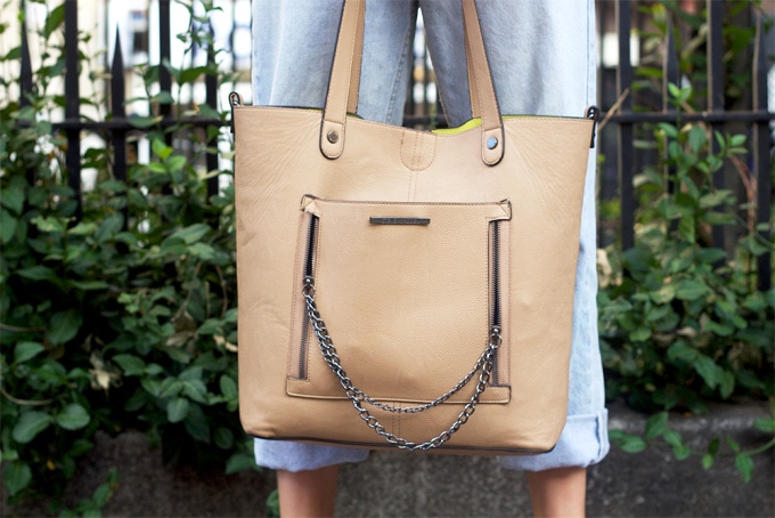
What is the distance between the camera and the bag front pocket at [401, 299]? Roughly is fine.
122 cm
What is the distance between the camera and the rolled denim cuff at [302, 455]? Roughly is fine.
138 cm
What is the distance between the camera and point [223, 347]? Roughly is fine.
175 cm
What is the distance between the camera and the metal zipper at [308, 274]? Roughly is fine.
125 cm
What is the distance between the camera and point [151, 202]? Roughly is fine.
185 cm
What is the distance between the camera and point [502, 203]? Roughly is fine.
123 cm
